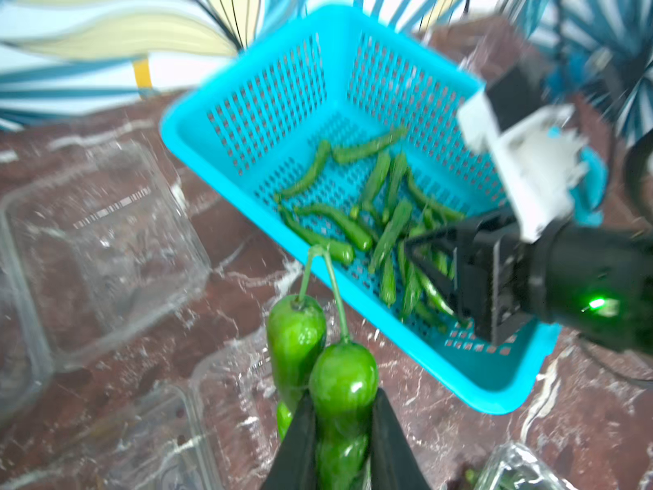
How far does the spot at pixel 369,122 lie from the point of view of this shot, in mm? 390 millimeters
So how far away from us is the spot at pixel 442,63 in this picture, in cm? 29.6 centimeters
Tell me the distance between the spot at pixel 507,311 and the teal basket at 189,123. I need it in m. 0.293 meters
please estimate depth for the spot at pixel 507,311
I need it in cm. 16.0 centimeters
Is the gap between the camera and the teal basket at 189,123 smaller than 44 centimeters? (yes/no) yes
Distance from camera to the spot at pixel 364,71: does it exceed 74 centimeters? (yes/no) no
